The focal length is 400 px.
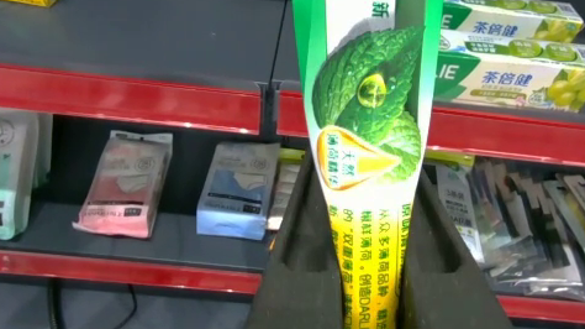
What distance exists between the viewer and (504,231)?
694 mm

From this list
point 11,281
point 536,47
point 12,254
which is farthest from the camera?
point 11,281

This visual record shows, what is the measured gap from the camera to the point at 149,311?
102.3 cm

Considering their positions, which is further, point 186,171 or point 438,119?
point 186,171

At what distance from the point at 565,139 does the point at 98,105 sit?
422 mm

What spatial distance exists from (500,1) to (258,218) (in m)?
0.484

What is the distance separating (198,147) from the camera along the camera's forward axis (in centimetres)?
83.7

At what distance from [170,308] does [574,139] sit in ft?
3.129

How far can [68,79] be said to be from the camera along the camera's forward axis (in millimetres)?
361

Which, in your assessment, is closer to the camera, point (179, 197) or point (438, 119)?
point (438, 119)

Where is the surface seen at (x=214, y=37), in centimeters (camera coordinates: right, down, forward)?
(-7.6, -12.0, 39.5)

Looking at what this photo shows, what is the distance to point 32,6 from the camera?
0.416 m

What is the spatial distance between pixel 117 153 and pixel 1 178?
0.174m

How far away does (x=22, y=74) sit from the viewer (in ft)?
1.187

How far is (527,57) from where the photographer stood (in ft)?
1.057

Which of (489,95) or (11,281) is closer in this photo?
(489,95)

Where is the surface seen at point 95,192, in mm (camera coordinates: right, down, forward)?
(-341, 49, 724)

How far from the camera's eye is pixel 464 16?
373mm

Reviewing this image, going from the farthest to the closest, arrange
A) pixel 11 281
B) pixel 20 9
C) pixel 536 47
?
pixel 11 281 > pixel 20 9 > pixel 536 47

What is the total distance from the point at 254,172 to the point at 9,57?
44.6cm

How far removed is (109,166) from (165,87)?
46.3 cm

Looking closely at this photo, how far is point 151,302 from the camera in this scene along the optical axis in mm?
1033

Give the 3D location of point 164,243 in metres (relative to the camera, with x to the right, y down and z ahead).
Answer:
(-0.221, 0.136, 0.714)
